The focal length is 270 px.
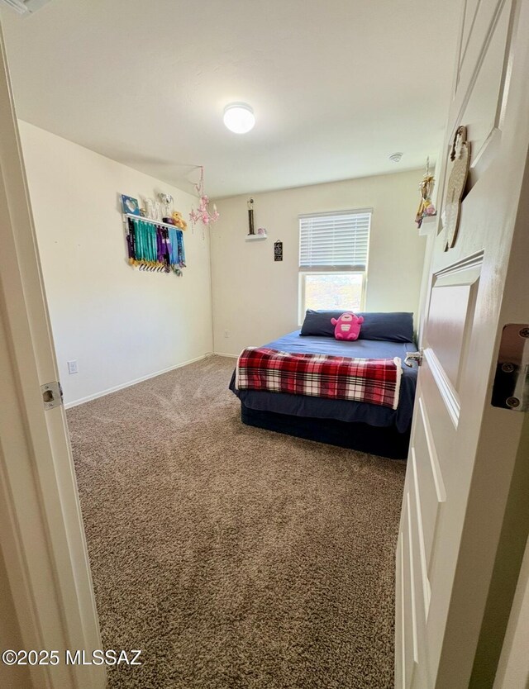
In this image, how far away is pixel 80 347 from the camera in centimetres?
286

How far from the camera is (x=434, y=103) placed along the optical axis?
6.67ft

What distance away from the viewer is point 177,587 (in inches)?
44.9

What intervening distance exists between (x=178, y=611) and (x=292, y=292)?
11.8 ft

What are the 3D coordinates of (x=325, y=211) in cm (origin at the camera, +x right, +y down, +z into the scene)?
(81, -177, 366)

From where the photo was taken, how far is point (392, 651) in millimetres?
951

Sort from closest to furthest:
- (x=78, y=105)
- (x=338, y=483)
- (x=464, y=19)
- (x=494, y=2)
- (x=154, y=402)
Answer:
1. (x=494, y=2)
2. (x=464, y=19)
3. (x=338, y=483)
4. (x=78, y=105)
5. (x=154, y=402)

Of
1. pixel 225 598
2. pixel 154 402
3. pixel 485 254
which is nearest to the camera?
pixel 485 254

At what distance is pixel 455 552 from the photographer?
0.37 meters

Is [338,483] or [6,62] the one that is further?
[338,483]

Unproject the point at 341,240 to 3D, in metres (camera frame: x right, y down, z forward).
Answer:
(1.04, -1.39, 3.67)

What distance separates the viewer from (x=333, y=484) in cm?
172

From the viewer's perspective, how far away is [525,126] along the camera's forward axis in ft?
0.93

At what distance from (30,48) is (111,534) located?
270 cm

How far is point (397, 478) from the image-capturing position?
5.79ft

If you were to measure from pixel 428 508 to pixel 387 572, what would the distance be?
2.89ft

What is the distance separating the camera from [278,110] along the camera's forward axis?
2107mm

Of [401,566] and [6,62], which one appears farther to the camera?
[401,566]

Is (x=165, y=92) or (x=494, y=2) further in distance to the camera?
(x=165, y=92)

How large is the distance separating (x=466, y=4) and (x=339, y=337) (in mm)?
2600

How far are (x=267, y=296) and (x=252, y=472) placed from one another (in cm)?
292

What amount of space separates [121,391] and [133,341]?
24.5 inches

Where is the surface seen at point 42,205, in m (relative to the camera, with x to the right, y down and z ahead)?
(-1.97, -1.23, 2.43)
